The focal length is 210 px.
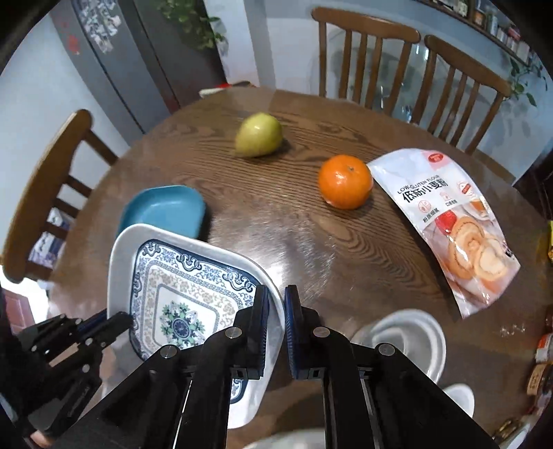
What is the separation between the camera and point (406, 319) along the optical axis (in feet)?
0.436

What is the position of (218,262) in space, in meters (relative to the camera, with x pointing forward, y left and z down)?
(0.138, 0.037, 0.018)

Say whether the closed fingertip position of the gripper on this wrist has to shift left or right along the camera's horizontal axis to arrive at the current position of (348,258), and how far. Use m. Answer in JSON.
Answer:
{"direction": "right", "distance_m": 0.078}

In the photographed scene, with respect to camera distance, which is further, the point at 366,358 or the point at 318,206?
the point at 318,206

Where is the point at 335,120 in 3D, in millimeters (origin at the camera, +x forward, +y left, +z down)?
(304, -100, -190)

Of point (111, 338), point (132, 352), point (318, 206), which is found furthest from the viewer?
point (318, 206)

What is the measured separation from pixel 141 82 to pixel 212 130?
2.844ft

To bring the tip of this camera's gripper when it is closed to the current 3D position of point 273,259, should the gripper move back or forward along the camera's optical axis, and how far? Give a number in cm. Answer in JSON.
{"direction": "forward", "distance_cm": 9.5}

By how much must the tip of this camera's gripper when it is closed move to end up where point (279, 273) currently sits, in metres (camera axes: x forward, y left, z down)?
(0.088, -0.004, 0.002)

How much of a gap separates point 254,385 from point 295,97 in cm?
42.9

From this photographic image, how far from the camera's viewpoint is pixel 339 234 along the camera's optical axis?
0.752 ft

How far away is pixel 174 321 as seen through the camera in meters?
0.149

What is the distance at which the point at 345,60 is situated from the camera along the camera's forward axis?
642 mm

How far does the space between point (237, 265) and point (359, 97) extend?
1.019 meters

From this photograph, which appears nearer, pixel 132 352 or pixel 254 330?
pixel 254 330

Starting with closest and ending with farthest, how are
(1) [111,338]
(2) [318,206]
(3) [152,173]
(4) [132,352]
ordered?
(1) [111,338] → (4) [132,352] → (2) [318,206] → (3) [152,173]

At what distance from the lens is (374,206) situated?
0.237m

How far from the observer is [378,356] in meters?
0.065

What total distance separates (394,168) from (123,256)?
31.7 centimetres

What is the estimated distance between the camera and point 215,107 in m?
0.356

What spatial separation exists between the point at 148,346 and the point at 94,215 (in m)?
0.299

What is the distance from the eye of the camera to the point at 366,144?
10.92 inches

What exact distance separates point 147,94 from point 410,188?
46.38 inches

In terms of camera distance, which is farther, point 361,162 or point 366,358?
point 361,162

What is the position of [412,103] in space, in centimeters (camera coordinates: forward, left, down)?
(76.7, -70.8, -68.6)

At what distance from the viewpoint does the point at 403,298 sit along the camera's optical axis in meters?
0.193

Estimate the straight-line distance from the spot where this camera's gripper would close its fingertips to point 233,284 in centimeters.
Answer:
2.8
